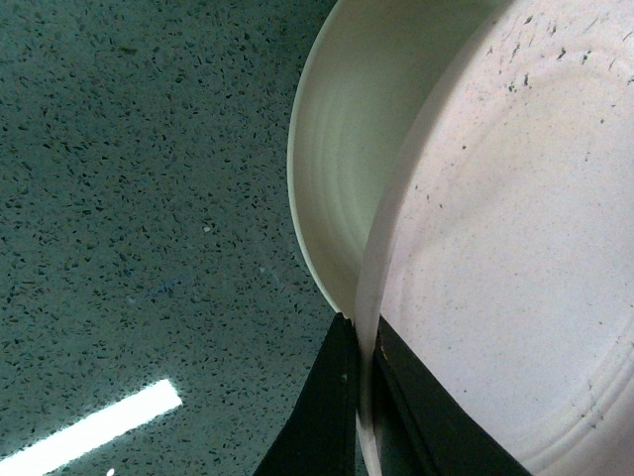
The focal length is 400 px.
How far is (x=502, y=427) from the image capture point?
0.479ft

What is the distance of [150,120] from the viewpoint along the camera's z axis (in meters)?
0.167

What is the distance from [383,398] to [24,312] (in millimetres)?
167

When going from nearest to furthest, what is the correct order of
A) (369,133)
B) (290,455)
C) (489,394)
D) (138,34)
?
(290,455), (489,394), (138,34), (369,133)

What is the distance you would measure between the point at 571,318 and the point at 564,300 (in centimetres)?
1.1

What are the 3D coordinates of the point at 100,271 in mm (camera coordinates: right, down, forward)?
(-95, 12, 173)

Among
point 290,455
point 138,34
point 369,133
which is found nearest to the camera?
point 290,455

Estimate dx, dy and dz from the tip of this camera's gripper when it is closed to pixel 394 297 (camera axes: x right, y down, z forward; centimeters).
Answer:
(1.3, -0.6, 0.9)

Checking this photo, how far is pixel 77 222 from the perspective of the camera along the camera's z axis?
167mm

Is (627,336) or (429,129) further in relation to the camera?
(627,336)

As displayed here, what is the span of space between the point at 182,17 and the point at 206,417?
0.186 meters

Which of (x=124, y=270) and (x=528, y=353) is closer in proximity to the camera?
(x=528, y=353)

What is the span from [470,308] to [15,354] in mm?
189

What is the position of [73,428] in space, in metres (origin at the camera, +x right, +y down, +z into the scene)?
(-0.113, 0.086, 0.183)

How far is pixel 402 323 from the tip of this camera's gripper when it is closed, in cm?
2.0

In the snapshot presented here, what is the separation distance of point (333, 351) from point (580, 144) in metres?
0.113

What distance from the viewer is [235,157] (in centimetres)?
17.9

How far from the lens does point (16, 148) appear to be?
0.157m

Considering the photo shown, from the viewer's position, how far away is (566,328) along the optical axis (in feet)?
0.498

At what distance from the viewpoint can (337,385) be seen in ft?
0.239

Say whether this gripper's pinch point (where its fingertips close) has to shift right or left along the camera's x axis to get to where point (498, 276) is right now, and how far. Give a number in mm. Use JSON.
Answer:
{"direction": "right", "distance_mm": 50}

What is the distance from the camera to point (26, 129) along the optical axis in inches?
6.17

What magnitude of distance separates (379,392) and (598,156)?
11.8cm

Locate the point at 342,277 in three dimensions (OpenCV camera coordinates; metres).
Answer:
(0.013, 0.016, 0.195)

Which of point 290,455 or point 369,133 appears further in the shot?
point 369,133

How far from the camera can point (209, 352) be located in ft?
0.636

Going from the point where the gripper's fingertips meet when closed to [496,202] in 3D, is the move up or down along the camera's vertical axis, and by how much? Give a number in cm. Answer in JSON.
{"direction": "up", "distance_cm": 3.4}
